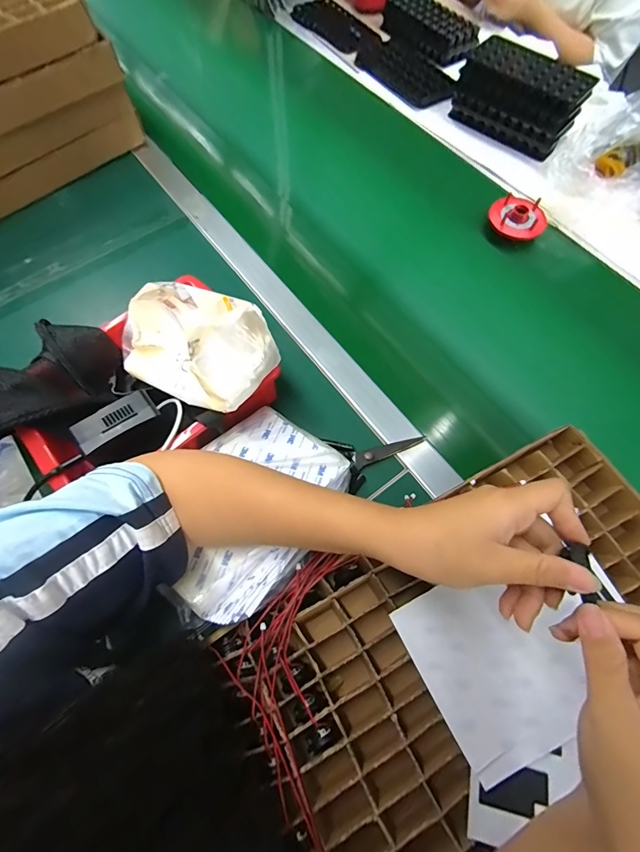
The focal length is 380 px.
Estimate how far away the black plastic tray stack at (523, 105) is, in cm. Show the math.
Opposite edges: (461, 68), (573, 123)
True span ≈ 20.6 cm
Span in pixels = √((573 − 461)² + (123 − 68)²) = 125 px
Depth = focal length × true span / span in pixels = 380 × 20.6 / 125 = 62.6 cm
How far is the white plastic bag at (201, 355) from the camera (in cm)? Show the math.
Opposite edges: (126, 322), (279, 365)
True span ≈ 15.8 cm
Span in pixels = √((279 − 126)² + (365 − 322)²) = 159 px
Depth = focal length × true span / span in pixels = 380 × 15.8 / 159 = 37.8 cm
